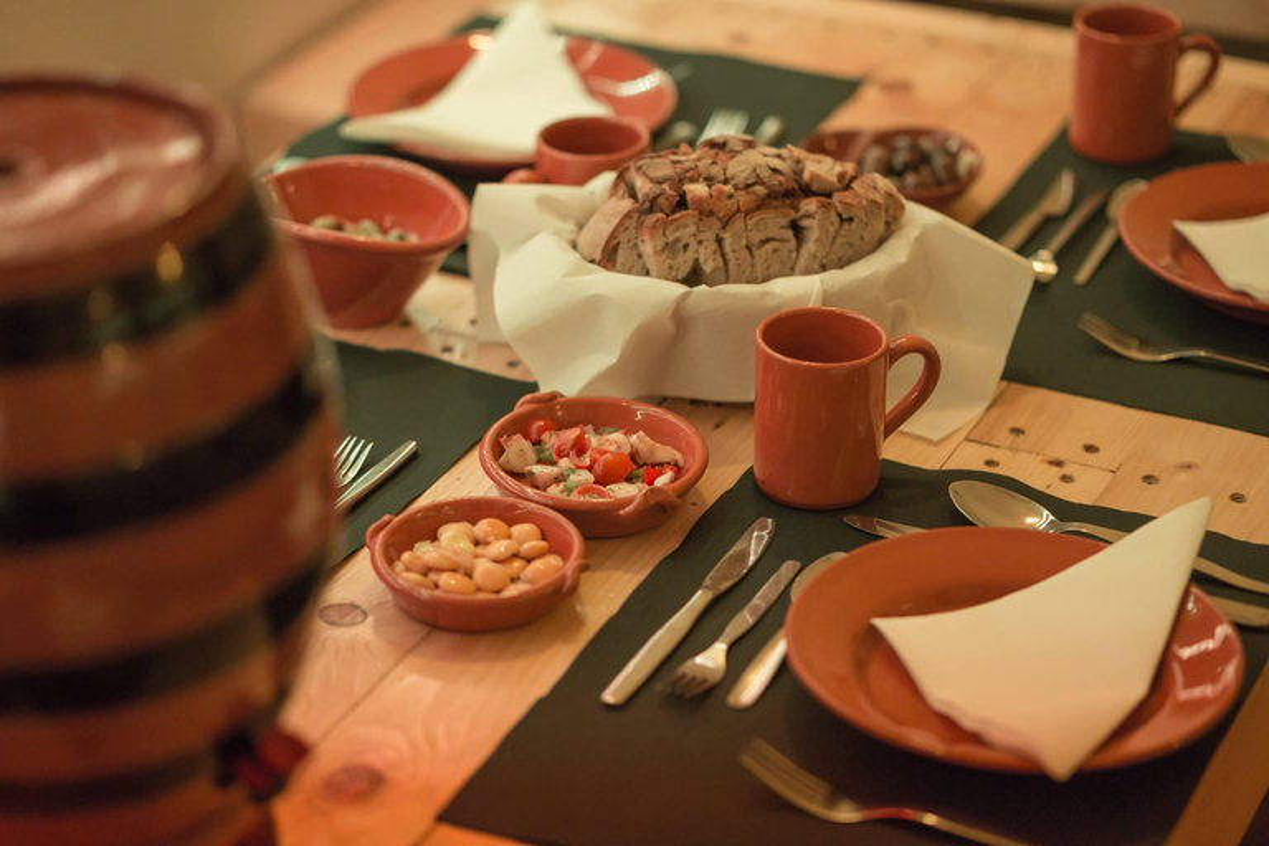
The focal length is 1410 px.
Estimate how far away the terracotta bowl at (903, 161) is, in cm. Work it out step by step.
Opposite edges: (817, 133), (956, 199)
Physical size across the view ≈ 16.4 cm
Size in the image = √((956 - 817)² + (199 - 133)²) = 154 px
Distance = focal length × physical size / size in the image = 1410 × 16.4 / 154 = 150.2 cm
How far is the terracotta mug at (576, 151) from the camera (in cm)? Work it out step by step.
Opposite edges: (502, 181), (650, 134)
Physical size across the view ≈ 15.1 cm
Size in the image = √((650 - 502)² + (181 - 134)²) = 155 px
Distance = focal length × physical size / size in the image = 1410 × 15.1 / 155 = 137.4 cm
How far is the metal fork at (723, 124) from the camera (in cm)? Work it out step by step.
Opposite edges: (696, 144), (748, 114)
Physical size across the view ≈ 6.9 cm
Size in the image = √((748 - 696)² + (144 - 114)²) = 60 px
Distance = focal length × physical size / size in the image = 1410 × 6.9 / 60 = 162.2 cm
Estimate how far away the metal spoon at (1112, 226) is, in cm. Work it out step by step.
Opposite edges: (1134, 178), (1078, 286)
Physical size across the view ≈ 12.1 cm
Size in the image = √((1134 - 1078)² + (286 - 178)²) = 122 px
Distance = focal length × physical size / size in the image = 1410 × 12.1 / 122 = 139.8 cm
